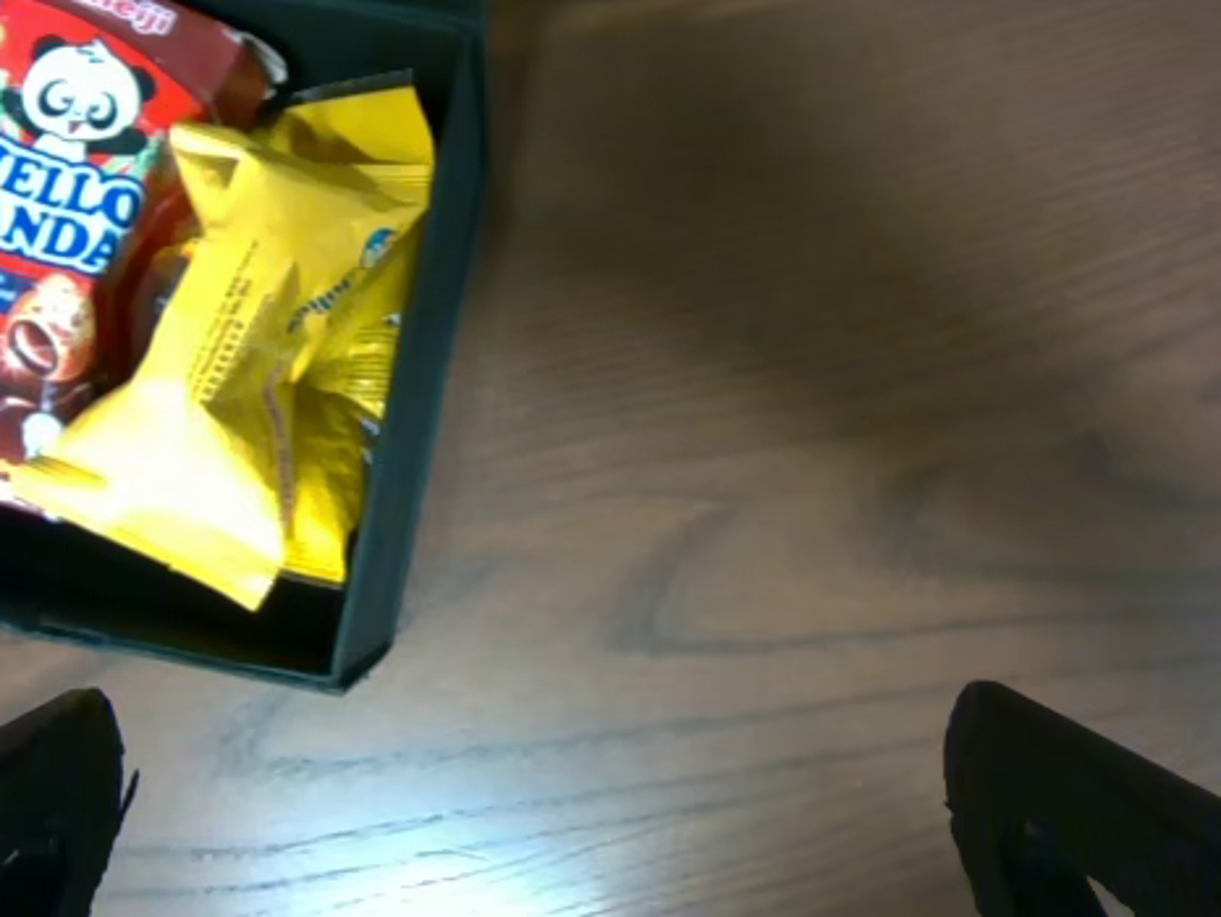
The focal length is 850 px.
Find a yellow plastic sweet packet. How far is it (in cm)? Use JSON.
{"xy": [169, 470], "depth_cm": 19.8}
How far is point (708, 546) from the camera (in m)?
0.294
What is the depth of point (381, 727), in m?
0.286
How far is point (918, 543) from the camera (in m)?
0.294
